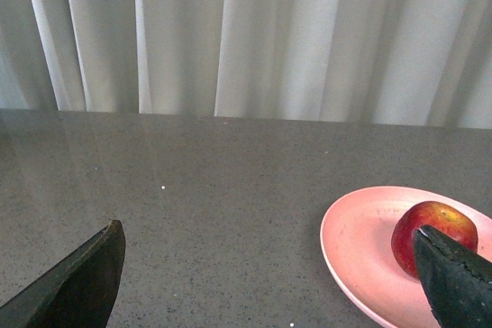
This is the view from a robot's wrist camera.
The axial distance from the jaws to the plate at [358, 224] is 27.5 cm.
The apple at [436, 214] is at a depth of 36.4 cm.
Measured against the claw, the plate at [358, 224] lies right.
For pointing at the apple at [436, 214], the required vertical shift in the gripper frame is down.
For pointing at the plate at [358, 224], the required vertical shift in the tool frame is down.
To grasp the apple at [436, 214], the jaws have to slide right.
